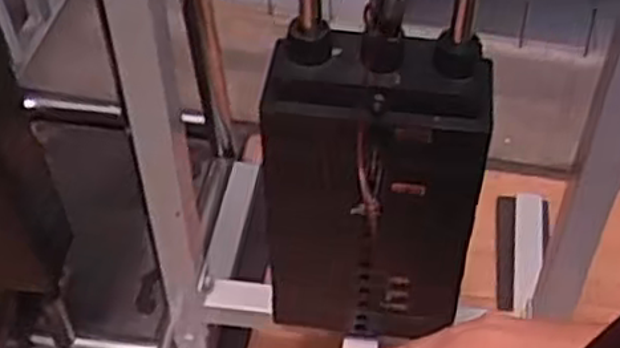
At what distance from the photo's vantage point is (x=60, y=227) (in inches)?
53.22

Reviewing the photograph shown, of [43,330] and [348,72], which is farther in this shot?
[43,330]

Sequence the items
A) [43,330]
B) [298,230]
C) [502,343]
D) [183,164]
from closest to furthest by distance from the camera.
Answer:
[502,343]
[298,230]
[183,164]
[43,330]

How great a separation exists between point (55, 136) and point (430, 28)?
0.970 metres

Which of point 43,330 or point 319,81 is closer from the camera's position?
point 319,81

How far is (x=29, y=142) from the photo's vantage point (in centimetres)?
127.2

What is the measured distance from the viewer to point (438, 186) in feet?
3.375

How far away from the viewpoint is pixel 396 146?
961 mm

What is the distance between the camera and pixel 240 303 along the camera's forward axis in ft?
4.448

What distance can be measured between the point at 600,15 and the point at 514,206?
0.517 metres

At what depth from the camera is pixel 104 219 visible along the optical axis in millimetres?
1671

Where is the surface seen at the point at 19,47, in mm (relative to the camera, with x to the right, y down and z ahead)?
(-641, -281, 2025)

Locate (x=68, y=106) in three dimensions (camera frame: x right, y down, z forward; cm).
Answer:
(-47.5, -13.2, 179.9)

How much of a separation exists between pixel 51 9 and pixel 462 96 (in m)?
1.326

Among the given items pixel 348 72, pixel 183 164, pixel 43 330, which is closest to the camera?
pixel 348 72

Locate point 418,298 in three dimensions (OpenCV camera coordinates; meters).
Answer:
(0.147, 0.168, 1.201)

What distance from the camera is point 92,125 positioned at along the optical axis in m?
1.761

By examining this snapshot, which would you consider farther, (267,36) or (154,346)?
(267,36)

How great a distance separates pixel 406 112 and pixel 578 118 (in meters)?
1.073

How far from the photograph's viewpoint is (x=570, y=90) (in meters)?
1.939

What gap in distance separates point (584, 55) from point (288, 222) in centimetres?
116.6

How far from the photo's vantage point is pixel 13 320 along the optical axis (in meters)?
1.456

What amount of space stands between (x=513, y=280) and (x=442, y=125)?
837 mm
